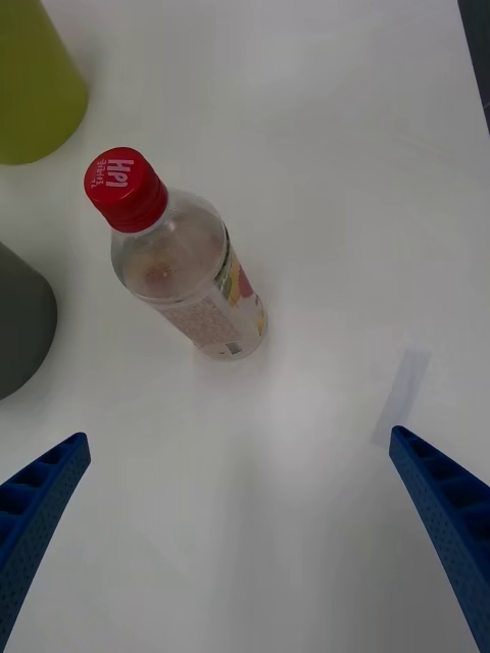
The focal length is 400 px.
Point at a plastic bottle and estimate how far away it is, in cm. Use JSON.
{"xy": [184, 264], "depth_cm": 20.6}
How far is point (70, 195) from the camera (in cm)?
45.1
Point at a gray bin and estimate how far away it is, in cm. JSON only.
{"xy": [20, 321], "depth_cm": 35.6}
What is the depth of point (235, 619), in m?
0.297
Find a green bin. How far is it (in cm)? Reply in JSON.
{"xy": [31, 82], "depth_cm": 40.8}
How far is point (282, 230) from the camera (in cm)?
37.9
